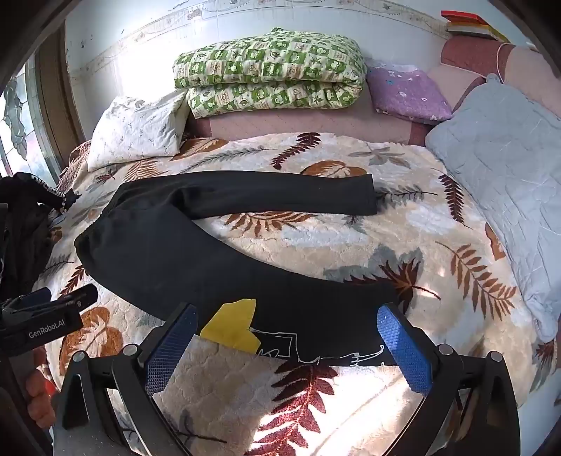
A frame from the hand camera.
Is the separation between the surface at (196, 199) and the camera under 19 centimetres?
No
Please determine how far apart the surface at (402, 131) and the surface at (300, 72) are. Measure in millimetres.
Around 368 millimetres
